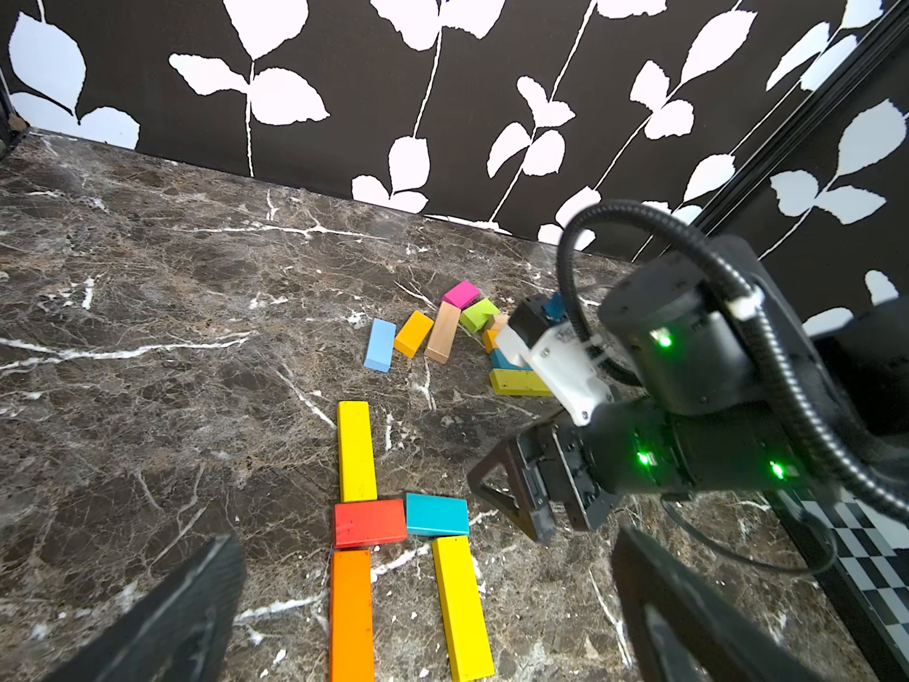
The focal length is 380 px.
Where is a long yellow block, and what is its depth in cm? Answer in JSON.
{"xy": [354, 418], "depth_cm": 37.2}
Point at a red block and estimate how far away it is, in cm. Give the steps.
Location: (370, 524)
Edges: (335, 526), (405, 520)
Apparent span = sqrt((405 - 335)^2 + (526 - 520)^2) = 70 px
True span ≈ 5.9 cm
Distance = focal length * true span / apparent span = 380 * 5.9 / 70 = 32.0 cm
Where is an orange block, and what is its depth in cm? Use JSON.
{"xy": [350, 588], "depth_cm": 28.5}
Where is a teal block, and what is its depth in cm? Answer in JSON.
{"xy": [438, 517], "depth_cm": 34.0}
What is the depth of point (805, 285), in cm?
68.1
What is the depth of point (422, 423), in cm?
41.3
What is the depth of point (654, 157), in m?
0.724
